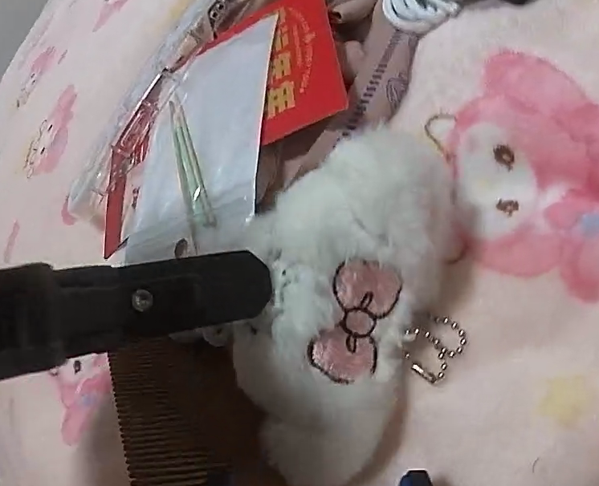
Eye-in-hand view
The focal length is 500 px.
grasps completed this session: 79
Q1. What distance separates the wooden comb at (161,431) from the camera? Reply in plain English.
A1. 13.6 cm from the camera.

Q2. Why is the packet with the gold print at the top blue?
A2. It isn't blue, the packet with the gold print is red.

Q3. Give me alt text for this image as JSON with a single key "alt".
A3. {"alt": "A fluffy white item lying on a pale pink cartoon-print blanket, with small packets and other odds and ends around it"}

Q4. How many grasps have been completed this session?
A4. 79 grasps

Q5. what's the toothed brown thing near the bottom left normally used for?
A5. Combing hair.

